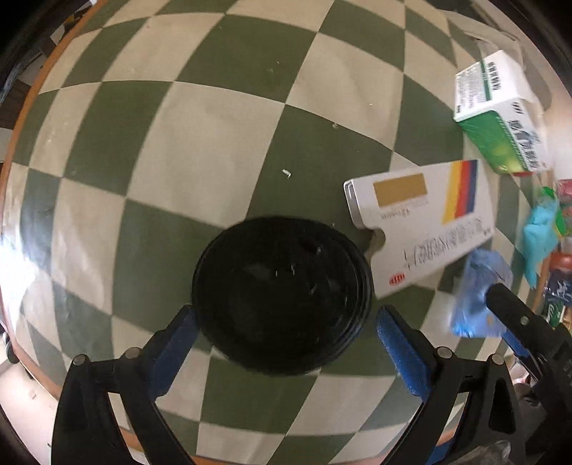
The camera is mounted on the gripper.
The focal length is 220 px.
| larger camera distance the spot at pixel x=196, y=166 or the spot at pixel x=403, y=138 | spot at pixel x=403, y=138 |
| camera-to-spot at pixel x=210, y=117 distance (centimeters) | 11.7 |
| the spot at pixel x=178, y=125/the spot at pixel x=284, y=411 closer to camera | spot at pixel x=178, y=125 |
